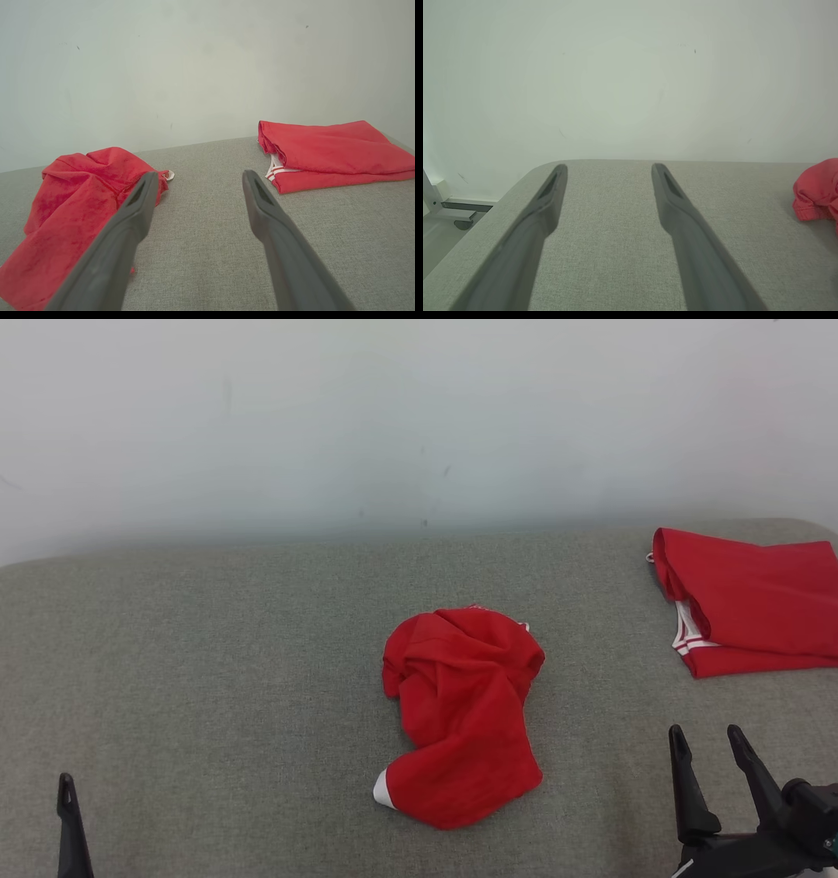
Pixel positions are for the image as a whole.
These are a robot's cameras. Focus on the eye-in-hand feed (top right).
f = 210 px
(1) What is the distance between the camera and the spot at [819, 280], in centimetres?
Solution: 23.6 cm.
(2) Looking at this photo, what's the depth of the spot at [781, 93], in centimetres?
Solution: 61.1 cm.
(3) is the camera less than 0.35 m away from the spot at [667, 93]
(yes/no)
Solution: No.
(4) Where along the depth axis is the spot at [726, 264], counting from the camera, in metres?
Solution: 0.062 m.
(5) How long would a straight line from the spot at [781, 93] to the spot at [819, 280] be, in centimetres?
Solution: 52.4 cm.
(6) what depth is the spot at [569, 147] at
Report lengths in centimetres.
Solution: 71.0 cm.
